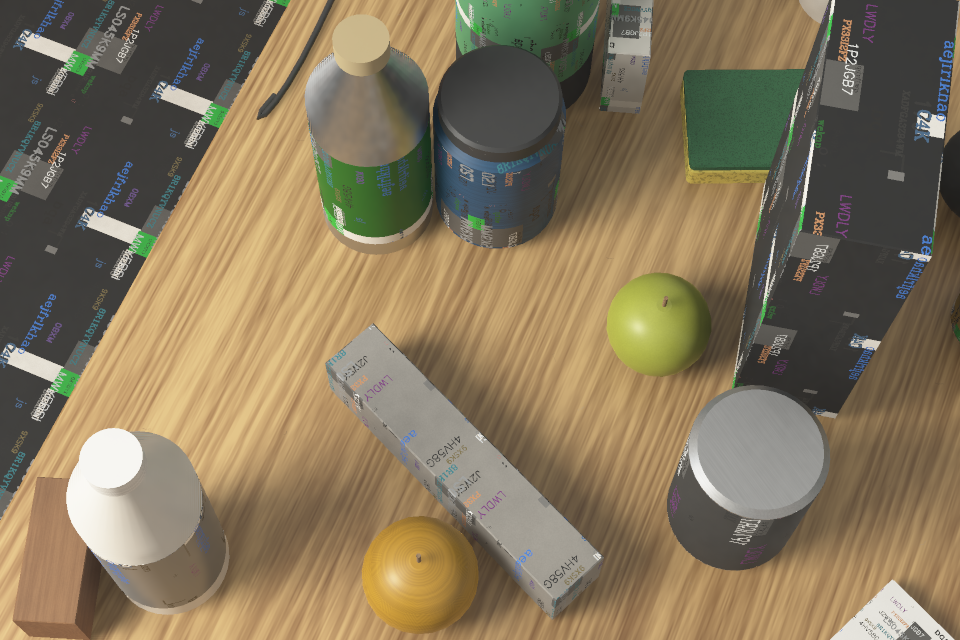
Query: I'd like the distance from the camera to the jar @ (498, 146). Give it in centimeters. Leave out the unit.
Result: 92
Query: Is the bottle @ (148, 520) at a shallower depth than the surface at (901, 327)?
Result: Yes
Query: Need depth of the block @ (56, 570) from the camera. Give it in centimeters. Leave out the unit.
Result: 91
Query: The box @ (464, 471) to the surface at (816, 446), how far? Give it in centimeters. Leave out the unit.
Result: 20
Query: Report the depth value at the surface at (352, 111). Give it in centimeters. Leave out the unit.
Result: 89
Query: What's the distance to the surface at (453, 355) from the camera position? Give it in centimeters. Leave out the unit.
Result: 100
Query: How far is the surface at (903, 81) from the block @ (56, 570)? Give it in centimeters. Leave out the unit.
Result: 52
